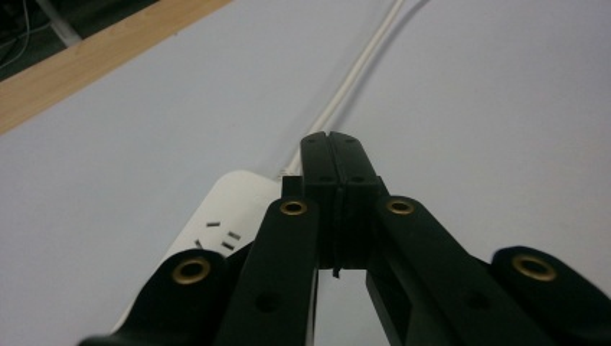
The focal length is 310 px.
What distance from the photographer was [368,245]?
86mm

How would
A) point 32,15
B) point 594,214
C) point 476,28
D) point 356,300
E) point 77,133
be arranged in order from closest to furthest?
point 356,300, point 594,214, point 77,133, point 476,28, point 32,15

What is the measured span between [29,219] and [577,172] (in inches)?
15.26

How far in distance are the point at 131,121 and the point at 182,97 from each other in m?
0.045

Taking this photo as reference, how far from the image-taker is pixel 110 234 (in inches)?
8.06

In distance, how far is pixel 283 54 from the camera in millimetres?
300

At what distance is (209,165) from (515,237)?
215mm

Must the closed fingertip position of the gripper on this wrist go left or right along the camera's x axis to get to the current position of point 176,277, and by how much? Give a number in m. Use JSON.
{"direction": "left", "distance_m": 0.034}

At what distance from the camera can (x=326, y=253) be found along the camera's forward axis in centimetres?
8.8

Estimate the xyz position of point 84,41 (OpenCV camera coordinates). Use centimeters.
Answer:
(-24.0, -14.3, 33.6)

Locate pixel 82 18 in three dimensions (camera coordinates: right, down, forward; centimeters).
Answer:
(-101.3, -70.6, 140.9)

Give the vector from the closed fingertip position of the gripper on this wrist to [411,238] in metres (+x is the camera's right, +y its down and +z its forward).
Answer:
(0.013, 0.012, -0.045)

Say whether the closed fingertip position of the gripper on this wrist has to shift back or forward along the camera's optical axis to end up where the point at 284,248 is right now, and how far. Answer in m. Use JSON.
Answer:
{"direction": "back", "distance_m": 0.048}

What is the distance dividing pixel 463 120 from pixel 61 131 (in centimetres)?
32.7

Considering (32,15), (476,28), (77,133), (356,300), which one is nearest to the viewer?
(356,300)

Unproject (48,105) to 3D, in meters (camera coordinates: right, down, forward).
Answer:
(-0.225, -0.059, 0.271)

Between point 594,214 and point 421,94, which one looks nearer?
point 594,214

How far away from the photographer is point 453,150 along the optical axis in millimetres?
239

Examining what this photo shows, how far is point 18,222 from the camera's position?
210 mm

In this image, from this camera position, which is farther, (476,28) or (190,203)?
(476,28)

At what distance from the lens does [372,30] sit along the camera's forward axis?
31.9 cm

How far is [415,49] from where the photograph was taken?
0.304 meters

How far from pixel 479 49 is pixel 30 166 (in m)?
0.398

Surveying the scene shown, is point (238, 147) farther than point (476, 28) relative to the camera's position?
No

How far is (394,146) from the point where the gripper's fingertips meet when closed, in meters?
0.145

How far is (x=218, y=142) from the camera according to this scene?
0.244 m

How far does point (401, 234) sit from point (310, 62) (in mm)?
253
